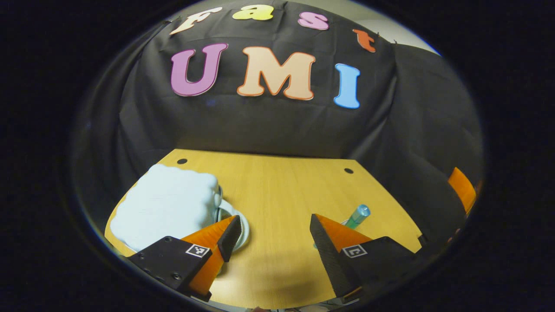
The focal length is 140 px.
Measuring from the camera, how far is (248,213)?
1.207 feet

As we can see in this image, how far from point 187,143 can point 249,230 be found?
618 mm

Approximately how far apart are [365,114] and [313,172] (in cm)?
49.0

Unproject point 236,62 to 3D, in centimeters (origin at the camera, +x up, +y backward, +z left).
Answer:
(48.9, -45.5, 18.3)

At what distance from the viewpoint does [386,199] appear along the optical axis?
1.527ft

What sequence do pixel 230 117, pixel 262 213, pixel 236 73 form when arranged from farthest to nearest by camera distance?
pixel 230 117
pixel 236 73
pixel 262 213

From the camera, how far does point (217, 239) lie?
0.086 meters

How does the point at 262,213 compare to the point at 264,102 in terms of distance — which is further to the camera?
the point at 264,102

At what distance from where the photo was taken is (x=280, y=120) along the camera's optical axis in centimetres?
63.3

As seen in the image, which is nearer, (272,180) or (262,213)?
(262,213)

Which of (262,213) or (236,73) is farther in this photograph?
(236,73)

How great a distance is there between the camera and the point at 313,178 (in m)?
0.585

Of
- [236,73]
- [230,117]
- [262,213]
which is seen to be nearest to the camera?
[262,213]

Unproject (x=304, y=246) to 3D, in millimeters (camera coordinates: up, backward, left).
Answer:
(-251, -281, -67)

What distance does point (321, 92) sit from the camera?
57.9cm

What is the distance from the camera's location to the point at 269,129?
65.1 cm

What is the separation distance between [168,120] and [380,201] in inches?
44.22

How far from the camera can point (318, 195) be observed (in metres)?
0.481

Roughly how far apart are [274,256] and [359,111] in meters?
0.820

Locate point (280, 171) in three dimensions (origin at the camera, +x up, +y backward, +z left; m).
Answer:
(-0.063, -0.604, -0.011)

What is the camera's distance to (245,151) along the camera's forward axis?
0.701 m

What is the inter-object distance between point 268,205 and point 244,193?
9.9 centimetres

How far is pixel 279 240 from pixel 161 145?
85.3cm
